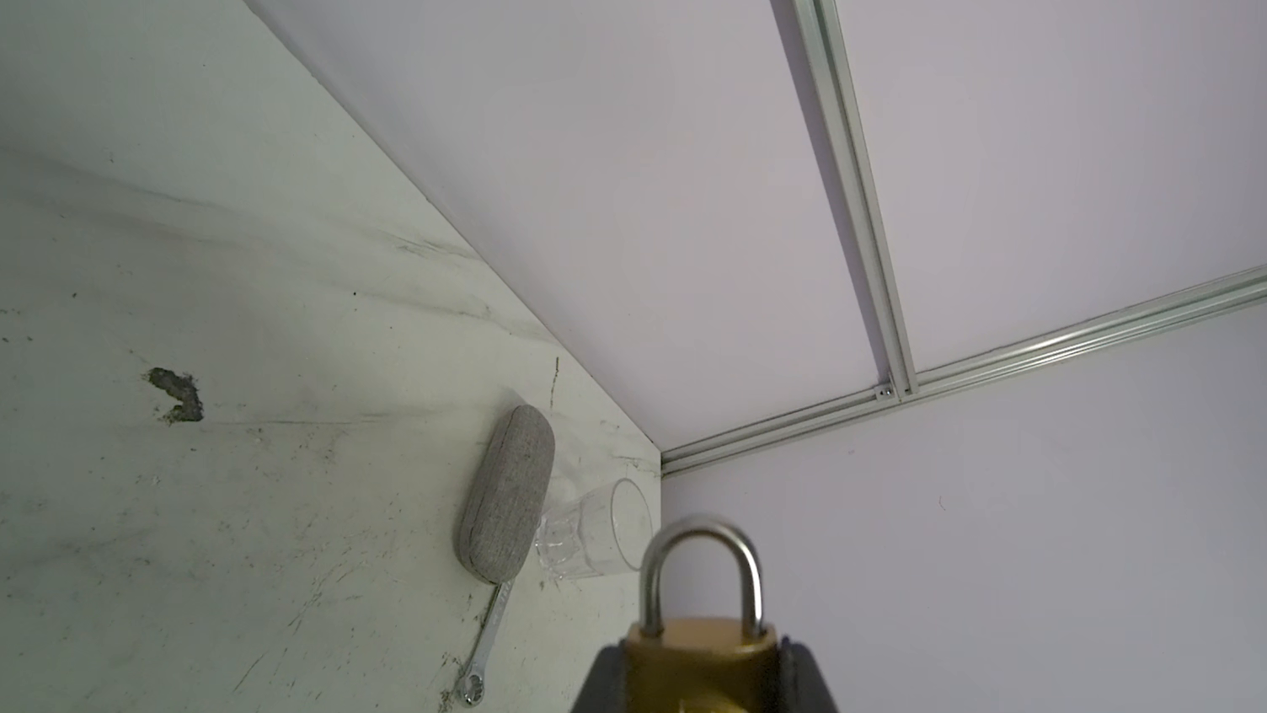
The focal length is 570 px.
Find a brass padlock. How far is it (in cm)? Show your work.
Pixel: (701, 664)
Edge pixels: (626, 663), (777, 663)
Size in the image = 777 - 626 = 151 px
True size ~ 2.2 cm
Depth = focal length * true size / size in the image = 570 * 2.2 / 151 = 8.3 cm
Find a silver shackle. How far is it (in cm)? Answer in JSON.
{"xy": [701, 527], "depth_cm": 9.4}
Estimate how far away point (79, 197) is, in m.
0.29
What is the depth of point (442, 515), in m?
0.45
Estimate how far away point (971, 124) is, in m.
0.54
